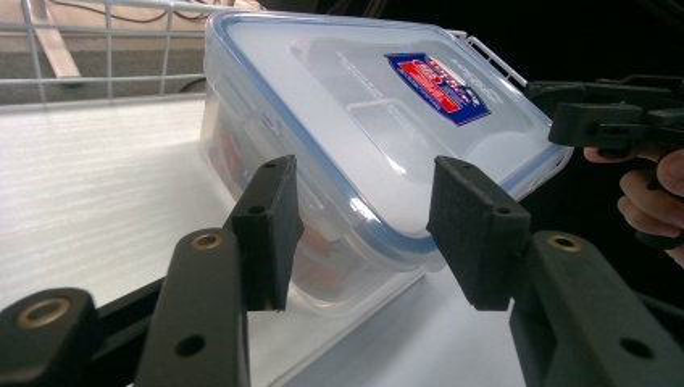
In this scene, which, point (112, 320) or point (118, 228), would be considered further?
point (118, 228)

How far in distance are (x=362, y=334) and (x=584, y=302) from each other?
35.0 centimetres

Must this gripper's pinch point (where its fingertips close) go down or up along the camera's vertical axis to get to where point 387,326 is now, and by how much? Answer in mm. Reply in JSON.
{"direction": "down", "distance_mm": 145}

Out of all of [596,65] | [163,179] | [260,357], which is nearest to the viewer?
[260,357]

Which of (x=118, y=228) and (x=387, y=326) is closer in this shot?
(x=118, y=228)

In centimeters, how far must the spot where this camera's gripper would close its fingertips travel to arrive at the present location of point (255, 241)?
4.6

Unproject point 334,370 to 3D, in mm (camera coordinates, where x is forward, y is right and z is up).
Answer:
(340, -5, -173)

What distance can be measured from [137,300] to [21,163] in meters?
0.375

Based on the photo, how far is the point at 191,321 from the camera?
0.052 metres

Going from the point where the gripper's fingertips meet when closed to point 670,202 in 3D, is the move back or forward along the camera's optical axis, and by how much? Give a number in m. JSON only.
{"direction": "forward", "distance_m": 0.116}

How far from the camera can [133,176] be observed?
37.1 cm

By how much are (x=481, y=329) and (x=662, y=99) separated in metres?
0.333

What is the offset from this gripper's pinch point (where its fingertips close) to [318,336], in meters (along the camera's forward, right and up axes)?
(0.227, -0.032, -0.133)

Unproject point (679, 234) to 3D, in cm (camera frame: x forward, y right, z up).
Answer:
(23.8, 23.3, -2.9)

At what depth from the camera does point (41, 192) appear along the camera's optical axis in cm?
31.9

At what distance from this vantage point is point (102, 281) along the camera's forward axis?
0.955ft

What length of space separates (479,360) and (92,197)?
1.523 feet

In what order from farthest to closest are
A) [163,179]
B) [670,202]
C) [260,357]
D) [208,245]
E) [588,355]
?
1. [163,179]
2. [260,357]
3. [670,202]
4. [208,245]
5. [588,355]

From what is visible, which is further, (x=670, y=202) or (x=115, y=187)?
(x=115, y=187)

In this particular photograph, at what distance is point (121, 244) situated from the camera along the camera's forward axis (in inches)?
12.62

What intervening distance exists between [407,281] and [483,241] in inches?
14.79

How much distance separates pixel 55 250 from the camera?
0.296 metres

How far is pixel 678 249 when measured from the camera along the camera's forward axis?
245 mm

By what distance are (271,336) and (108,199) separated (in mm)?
210

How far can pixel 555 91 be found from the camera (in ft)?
0.785

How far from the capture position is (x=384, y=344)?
1.248 ft

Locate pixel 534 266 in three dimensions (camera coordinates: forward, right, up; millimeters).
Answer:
(65, 37, -14)
